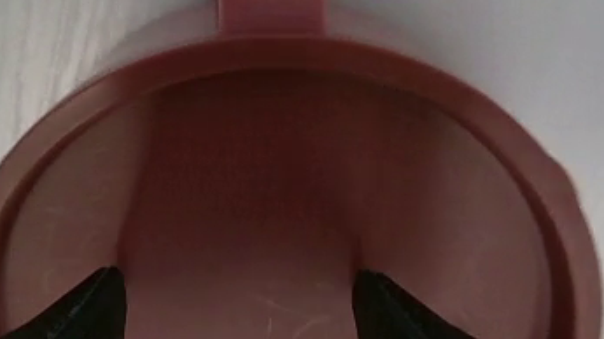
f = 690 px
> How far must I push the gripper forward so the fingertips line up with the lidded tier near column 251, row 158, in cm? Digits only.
1.4
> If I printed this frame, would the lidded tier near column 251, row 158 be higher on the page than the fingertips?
yes
